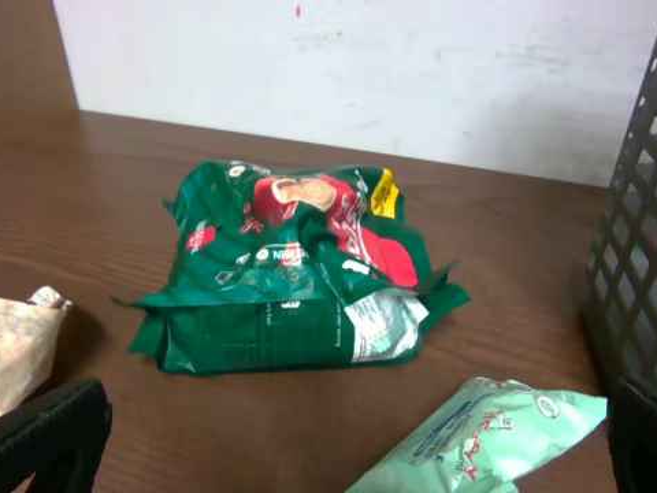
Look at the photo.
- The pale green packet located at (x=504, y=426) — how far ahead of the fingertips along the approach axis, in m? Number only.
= 0.084
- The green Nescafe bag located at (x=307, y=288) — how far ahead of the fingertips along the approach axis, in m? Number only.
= 0.166
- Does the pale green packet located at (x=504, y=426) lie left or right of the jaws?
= right
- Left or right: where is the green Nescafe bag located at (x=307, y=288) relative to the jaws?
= left
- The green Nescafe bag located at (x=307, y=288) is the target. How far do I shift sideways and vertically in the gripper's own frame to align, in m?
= 0.010 to the left, then 0.072 down
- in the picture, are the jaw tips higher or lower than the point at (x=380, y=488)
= higher
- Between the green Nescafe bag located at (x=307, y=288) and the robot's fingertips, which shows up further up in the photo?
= the green Nescafe bag located at (x=307, y=288)
